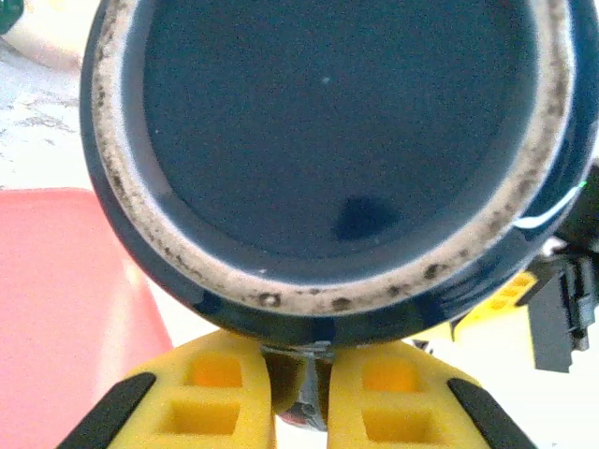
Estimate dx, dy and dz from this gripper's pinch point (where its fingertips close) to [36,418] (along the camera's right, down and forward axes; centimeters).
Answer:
(-16.1, 9.0, 12.7)

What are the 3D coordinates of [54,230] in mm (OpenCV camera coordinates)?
(-185, 6, 276)

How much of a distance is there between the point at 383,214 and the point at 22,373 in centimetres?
26.9

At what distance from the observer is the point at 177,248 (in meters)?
0.06

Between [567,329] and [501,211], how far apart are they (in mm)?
215

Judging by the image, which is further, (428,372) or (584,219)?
(584,219)

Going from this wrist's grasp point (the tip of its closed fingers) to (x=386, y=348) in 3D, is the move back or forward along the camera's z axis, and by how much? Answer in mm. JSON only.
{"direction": "back", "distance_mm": 22}

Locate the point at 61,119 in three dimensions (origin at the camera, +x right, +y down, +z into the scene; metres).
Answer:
(-0.212, -0.093, 0.324)

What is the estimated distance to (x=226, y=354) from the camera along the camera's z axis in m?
0.07

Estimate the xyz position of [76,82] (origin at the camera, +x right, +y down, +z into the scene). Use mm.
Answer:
(-216, -137, 353)

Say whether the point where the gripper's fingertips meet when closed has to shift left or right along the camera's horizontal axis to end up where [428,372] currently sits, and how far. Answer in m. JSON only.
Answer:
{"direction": "right", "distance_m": 0.022}

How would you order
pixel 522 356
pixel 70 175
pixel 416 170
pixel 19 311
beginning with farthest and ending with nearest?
pixel 70 175 > pixel 19 311 > pixel 522 356 > pixel 416 170

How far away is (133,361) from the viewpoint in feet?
0.92

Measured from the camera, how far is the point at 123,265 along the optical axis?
0.31 meters

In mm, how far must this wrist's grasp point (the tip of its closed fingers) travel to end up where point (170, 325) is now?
259

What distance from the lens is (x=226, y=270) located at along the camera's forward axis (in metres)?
0.06

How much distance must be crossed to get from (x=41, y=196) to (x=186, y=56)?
27.8 centimetres

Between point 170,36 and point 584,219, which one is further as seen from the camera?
point 584,219

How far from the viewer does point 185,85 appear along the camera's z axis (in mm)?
62

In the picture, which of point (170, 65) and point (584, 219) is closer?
point (170, 65)

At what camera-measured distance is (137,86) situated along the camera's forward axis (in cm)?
6.3

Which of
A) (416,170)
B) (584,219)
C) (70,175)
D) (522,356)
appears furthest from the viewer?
(70,175)

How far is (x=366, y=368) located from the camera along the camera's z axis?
0.222 ft

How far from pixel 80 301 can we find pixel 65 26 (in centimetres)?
23.4

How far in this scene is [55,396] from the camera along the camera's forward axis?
0.23 m

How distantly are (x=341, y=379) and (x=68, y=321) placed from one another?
0.858 feet
